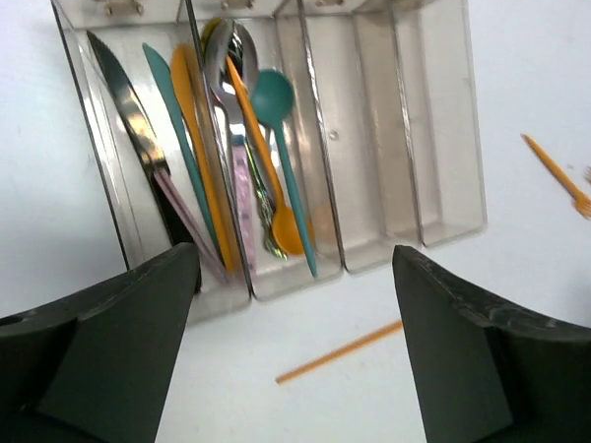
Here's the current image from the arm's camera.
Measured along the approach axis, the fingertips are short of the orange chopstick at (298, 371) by 1.4 inches.
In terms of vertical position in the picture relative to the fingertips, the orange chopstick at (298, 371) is further down.
